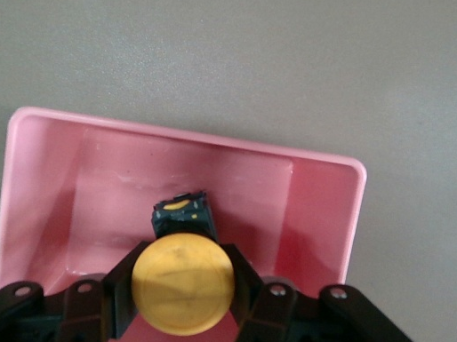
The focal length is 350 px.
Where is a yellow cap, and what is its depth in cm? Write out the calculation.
Position in the image: (181, 275)
Opposite edges: (132, 284), (234, 284)
Apparent span = 234 - 132 = 102 px
Real span ≈ 3.8 cm
Depth = focal length · real span / apparent span = 350 · 3.8 / 102 = 13.0 cm
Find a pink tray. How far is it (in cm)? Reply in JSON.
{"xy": [84, 178], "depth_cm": 20.2}
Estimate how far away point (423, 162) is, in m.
0.220
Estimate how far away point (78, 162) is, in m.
0.198
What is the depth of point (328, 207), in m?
0.173
